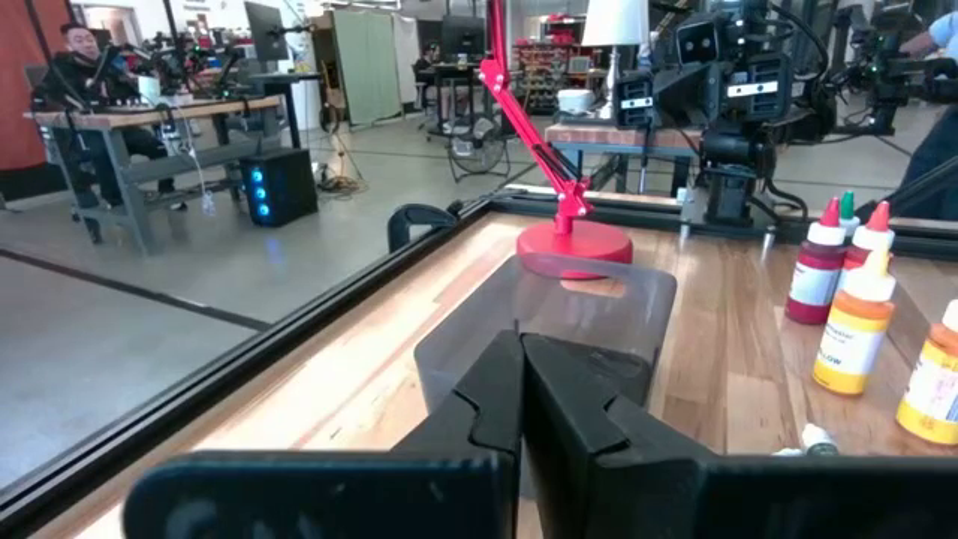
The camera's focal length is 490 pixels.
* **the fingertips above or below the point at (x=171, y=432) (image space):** Above.
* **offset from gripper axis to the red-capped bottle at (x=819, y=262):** 12in to the right and 3in down.
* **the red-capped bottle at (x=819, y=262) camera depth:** 17in.
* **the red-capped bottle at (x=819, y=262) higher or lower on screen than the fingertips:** Higher.
